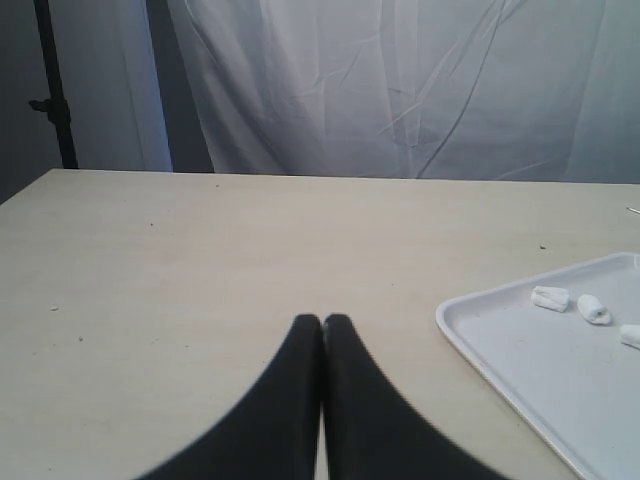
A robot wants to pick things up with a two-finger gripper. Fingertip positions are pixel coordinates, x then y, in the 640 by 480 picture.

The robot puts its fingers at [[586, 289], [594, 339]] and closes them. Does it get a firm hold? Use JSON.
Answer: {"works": true}

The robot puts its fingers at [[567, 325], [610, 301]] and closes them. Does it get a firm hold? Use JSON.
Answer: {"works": true}

